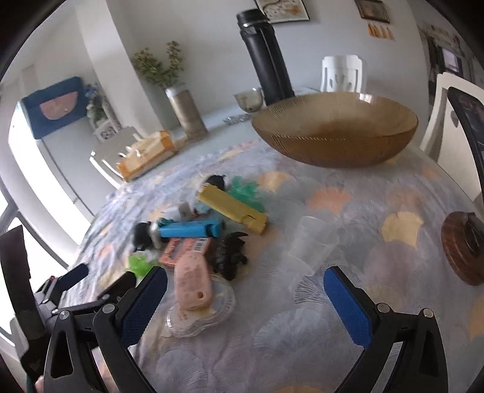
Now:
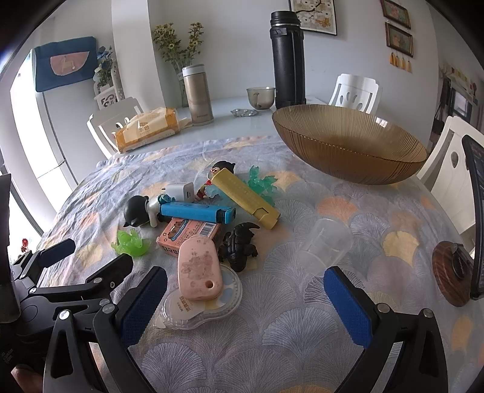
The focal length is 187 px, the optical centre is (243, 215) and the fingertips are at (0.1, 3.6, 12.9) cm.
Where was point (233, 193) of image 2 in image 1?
[219, 206]
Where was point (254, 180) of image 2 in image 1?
[236, 190]
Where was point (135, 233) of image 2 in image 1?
[143, 256]
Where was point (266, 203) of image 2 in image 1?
[252, 209]
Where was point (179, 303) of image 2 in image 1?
[179, 313]
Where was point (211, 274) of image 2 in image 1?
[202, 286]
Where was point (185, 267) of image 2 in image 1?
[181, 281]
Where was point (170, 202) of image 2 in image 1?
[168, 223]
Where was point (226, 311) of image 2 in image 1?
[219, 318]
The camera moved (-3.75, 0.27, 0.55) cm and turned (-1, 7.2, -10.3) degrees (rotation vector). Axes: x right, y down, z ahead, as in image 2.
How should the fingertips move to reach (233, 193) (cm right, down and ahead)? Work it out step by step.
Same point in image 1: (219, 206)
Lens distortion: small
Without the rotation = (219, 206) rotated by (1, -7.2, 10.3) degrees = (197, 196)
Disparity in x = 197 - 233 = -36 px
Pixels from centre = 197 - 243 = -46 px
Depth = (focal length * move right - pixels from centre * move ahead) / disparity = (187 * (-3.75) - (-46) * 0.55) / (-36) = (-701.25 - (-25.3)) / (-36) = -675.95 / (-36) = 18.8 cm
Right of the camera = (x - centre x) * depth / focal length = (233 - 243) * 18.8 / 187 = -1.0 cm
Down from the camera = (y - centre y) * depth / focal length = (193 - 215) * 18.8 / 187 = -2.2 cm
From the fingertips = (right, down, depth) - fingertips = (-1.0, -2.2, 18.8) - (0.1, 3.6, 12.9) = (-1.1, -5.8, 5.9) cm
Would closing now pinch that exact spot? no
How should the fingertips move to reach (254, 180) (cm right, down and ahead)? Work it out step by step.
Same point in image 1: (236, 190)
Lens distortion: small
Without the rotation = (236, 190) rotated by (1, -7.2, 10.3) degrees = (217, 183)
Disparity in x = 217 - 254 = -37 px
Pixels from centre = 217 - 243 = -26 px
Depth = (focal length * move right - pixels from centre * move ahead) / disparity = (187 * (-3.75) - (-26) * 0.55) / (-37) = (-701.25 - (-14.3)) / (-37) = -686.95 / (-37) = 18.6 cm
Right of the camera = (x - centre x) * depth / focal length = (254 - 243) * 18.6 / 187 = 1.1 cm
Down from the camera = (y - centre y) * depth / focal length = (180 - 215) * 18.6 / 187 = -3.5 cm
From the fingertips = (right, down, depth) - fingertips = (1.1, -3.5, 18.6) - (0.1, 3.6, 12.9) = (1.0, -7.1, 5.7) cm
Would closing now pinch that exact spot? no
